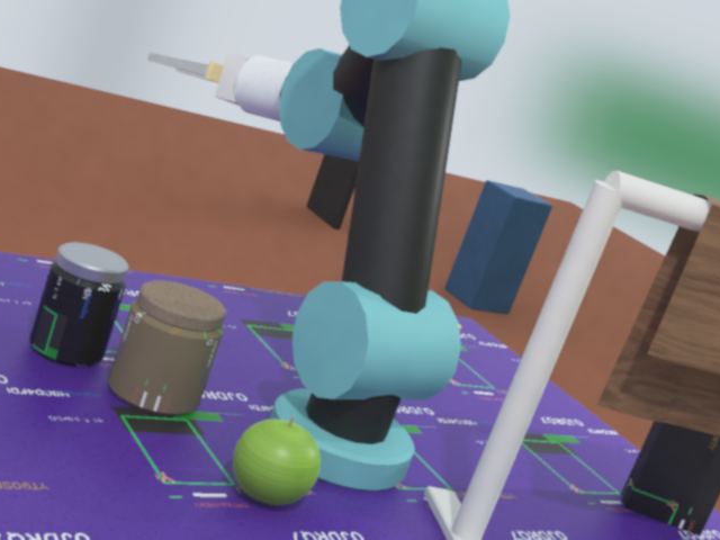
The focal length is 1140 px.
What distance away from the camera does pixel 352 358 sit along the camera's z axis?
3.360 ft

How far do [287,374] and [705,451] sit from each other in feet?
1.515

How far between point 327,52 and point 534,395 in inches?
17.67

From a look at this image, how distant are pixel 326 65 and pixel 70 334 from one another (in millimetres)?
385

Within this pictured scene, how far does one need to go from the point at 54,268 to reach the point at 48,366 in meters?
0.093

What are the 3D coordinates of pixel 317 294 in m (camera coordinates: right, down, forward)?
(-0.039, 0.023, 1.069)

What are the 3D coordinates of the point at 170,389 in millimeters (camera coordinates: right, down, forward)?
(-175, 110, 1058)

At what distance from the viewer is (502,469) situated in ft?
3.266

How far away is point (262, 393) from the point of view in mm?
1200

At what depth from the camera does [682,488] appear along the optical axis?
1.227 metres

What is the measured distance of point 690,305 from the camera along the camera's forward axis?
97.3 cm

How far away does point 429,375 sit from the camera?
1071 millimetres

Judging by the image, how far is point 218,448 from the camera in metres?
1.048

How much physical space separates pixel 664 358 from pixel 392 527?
0.283m

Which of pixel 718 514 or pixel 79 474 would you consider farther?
pixel 718 514

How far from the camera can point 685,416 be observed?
41.78 inches

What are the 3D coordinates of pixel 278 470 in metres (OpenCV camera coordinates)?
(-0.067, 0.166, 0.946)

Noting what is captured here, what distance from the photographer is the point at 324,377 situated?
1051 millimetres

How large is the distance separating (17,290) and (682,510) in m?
0.756
